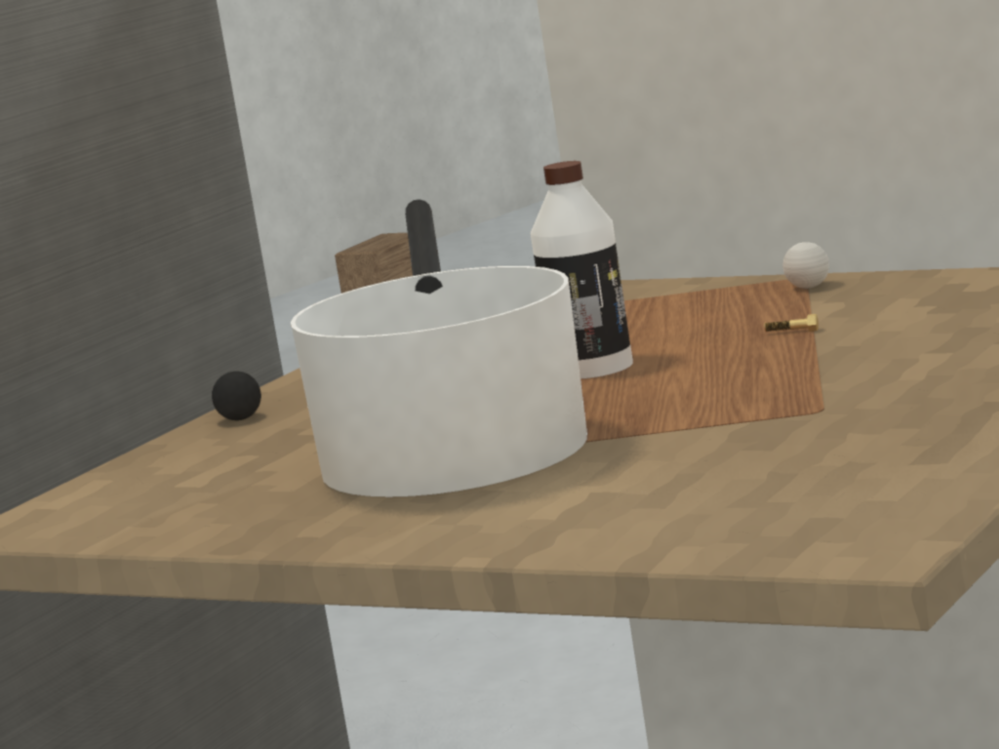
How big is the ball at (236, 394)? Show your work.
Physical size ≈ 3.9 cm
Opposite edges: (236, 371), (236, 419)
Apparent size = 419 − 371 = 48 px
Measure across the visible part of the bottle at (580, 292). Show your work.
Physical size ≈ 17.0 cm
Opposite edges: (562, 162), (593, 377)
Apparent size = √((593 − 562)² + (377 − 162)²) = 217 px
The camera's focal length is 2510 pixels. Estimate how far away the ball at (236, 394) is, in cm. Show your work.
Depth = focal length × physical size / apparent size = 2510 × 3.9 / 48 = 203.9 cm
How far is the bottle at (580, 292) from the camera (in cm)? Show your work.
Depth = focal length × physical size / apparent size = 2510 × 17.0 / 217 = 196.6 cm
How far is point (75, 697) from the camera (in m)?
2.29
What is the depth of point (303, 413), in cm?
201.0
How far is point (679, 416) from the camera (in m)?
1.82
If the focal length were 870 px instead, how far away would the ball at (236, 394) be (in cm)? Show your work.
Depth = focal length × physical size / apparent size = 870 × 3.9 / 48 = 70.7 cm
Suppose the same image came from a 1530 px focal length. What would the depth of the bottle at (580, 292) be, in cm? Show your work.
Depth = focal length × physical size / apparent size = 1530 × 17.0 / 217 = 119.9 cm
